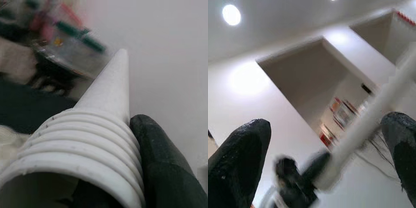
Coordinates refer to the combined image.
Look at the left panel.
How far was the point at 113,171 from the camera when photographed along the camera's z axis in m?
0.068

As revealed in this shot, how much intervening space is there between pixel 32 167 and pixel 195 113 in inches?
33.07

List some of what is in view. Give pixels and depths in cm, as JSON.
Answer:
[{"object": "leg", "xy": [84, 147], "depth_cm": 7.3}]

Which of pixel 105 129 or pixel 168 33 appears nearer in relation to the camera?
pixel 105 129

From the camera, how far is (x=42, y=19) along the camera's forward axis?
3.558 ft

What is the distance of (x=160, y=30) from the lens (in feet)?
2.932

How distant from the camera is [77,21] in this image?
1.132 meters

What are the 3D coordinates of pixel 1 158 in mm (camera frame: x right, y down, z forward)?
(-178, 95, 321)

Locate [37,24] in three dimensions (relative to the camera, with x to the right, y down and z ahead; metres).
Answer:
(-0.395, -0.471, 1.090)

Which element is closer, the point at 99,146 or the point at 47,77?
the point at 99,146

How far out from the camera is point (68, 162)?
2.63 inches

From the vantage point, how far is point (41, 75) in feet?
3.269

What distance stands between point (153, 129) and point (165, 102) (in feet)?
2.683

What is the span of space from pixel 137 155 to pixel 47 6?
1.193 metres

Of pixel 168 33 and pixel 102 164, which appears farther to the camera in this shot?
pixel 168 33

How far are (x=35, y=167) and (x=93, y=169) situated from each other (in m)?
0.021

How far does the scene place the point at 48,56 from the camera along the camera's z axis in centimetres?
92.7

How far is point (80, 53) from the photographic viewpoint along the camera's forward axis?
0.953 metres
